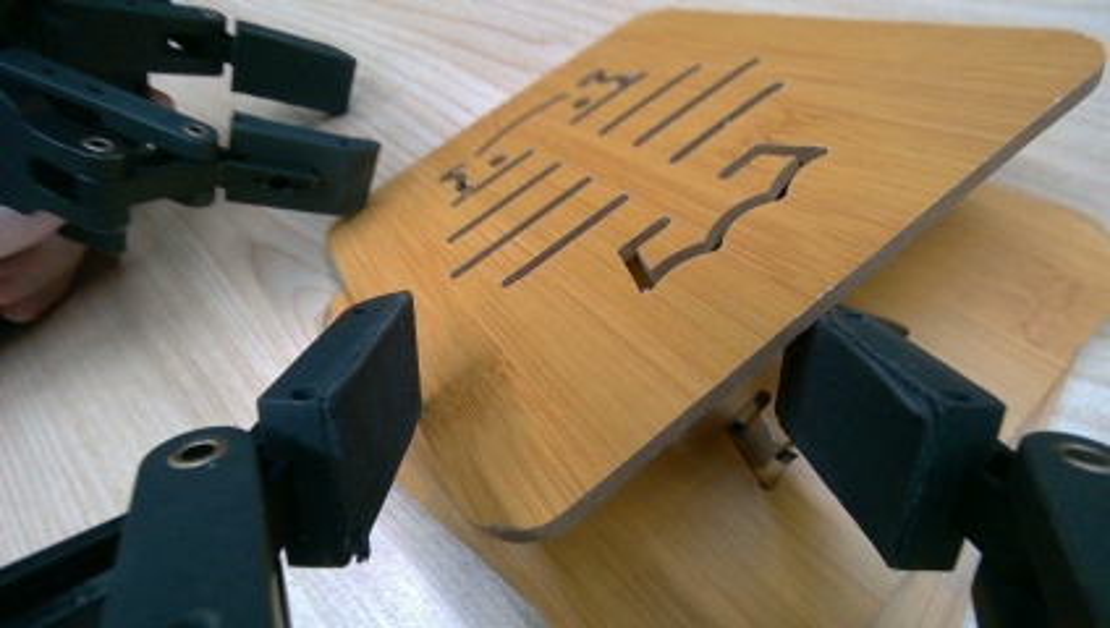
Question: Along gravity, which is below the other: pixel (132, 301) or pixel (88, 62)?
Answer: It's pixel (132, 301).

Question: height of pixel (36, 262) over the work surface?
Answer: Its height is 2 centimeters.

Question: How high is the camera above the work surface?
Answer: It's 12 centimeters up.

